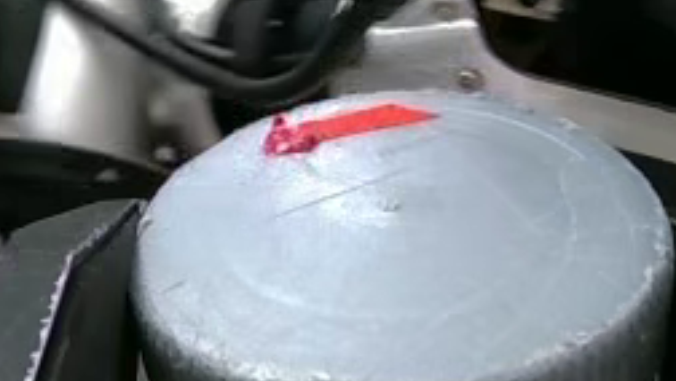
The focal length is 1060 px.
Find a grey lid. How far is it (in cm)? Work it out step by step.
Position in the image: (422, 301)
Endpoints: (135, 289), (669, 289)
Size in pixels = 669 − 135 = 534 px
Actual size ≈ 4.2 cm
Depth = focal length × actual size ÷ size in pixels = 1060 × 4.2 ÷ 534 = 8.3 cm
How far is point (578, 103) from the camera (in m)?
0.140
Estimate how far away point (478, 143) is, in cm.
10.6
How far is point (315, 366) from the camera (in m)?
0.076
